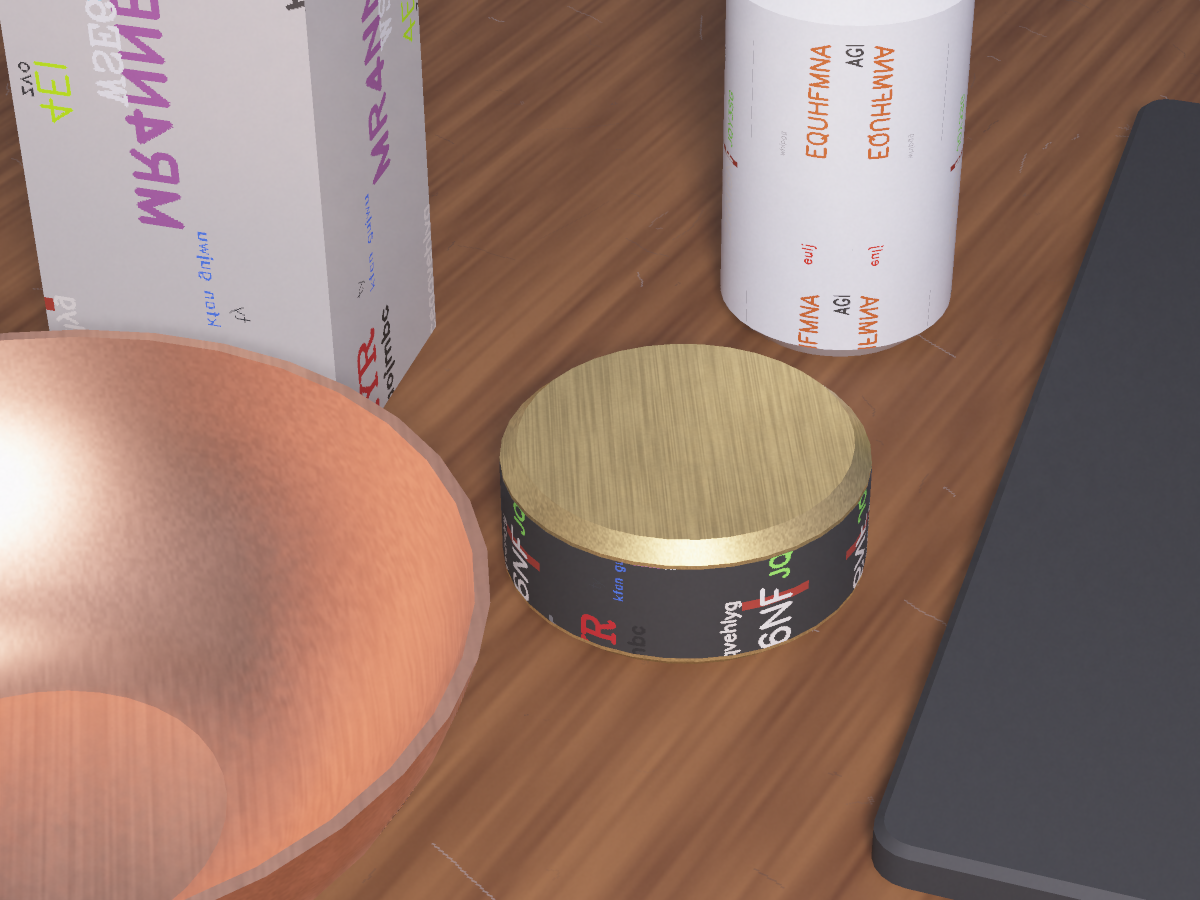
Looking through the camera, the can located at (685, 503) is about 57 cm away.
Between the spot at pixel (868, 327) and the spot at pixel (1006, 856), the nearer to the camera turns out to be the spot at pixel (1006, 856).
Measured from the camera, the spot at pixel (813, 262) is 66 cm away.
Looking through the camera, the spot at pixel (762, 672) is about 58 cm away.
